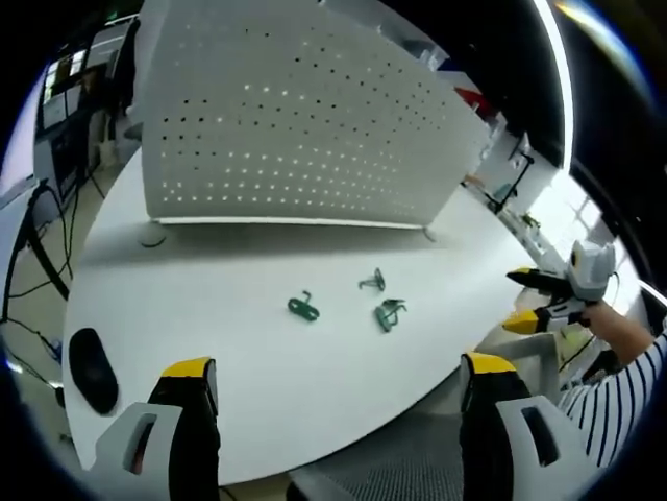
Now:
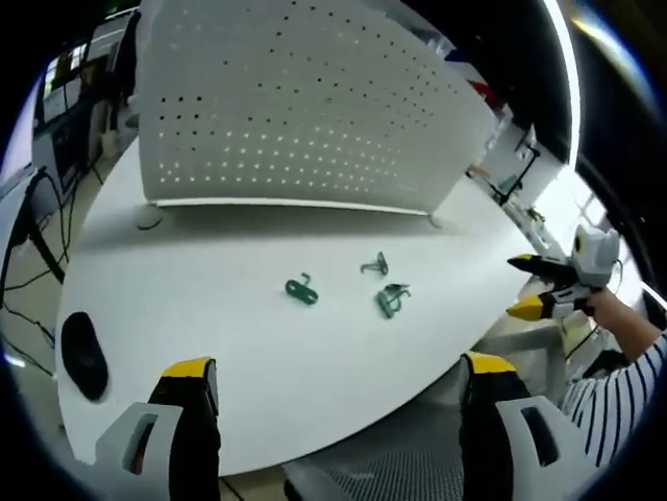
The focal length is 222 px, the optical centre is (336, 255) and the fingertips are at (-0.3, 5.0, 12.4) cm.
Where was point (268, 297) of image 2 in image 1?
[270, 315]
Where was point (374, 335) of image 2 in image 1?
[372, 349]
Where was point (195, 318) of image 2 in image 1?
[199, 334]
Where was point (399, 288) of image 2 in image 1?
[396, 303]
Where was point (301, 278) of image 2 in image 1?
[302, 296]
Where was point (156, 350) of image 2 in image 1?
[160, 361]
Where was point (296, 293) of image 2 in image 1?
[298, 311]
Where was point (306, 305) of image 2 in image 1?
[308, 321]
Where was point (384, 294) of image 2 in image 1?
[381, 309]
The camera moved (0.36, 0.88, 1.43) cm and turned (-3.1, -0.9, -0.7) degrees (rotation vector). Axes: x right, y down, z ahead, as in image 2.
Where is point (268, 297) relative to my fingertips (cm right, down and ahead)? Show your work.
Match in image 1: (270, 315)
Lens distortion: small
Without the rotation = (270, 315) rotated by (3.1, 0.9, 0.7) degrees = (274, 301)
Parallax in x = 274 − 268 = 6 px, too small to triangulate
Depth by eye ≈ 26.6 cm
Right of the camera ≈ -8.5 cm
Down from the camera ≈ 5.3 cm
From the fingertips = (right, down, depth) − fingertips = (-8.5, 5.3, 26.6) − (-0.3, 5.0, 12.4) = (-8.2, 0.3, 14.2) cm
Between the fingers? no
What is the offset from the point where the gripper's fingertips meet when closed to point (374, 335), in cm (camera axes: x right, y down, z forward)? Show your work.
Match in image 1: (372, 349)
Lens distortion: small
Without the rotation = (372, 349) rotated by (3.1, 0.9, 0.7) degrees = (374, 336)
Parallax in y = 336 − 335 = 1 px, too small to triangulate
Depth by eye ≈ 28.7 cm
Right of the camera ≈ 5.2 cm
Down from the camera ≈ 10.9 cm
From the fingertips = (right, down, depth) − fingertips = (5.2, 10.9, 28.7) − (-0.3, 5.0, 12.4) = (5.5, 5.9, 16.3) cm
Between the fingers? no
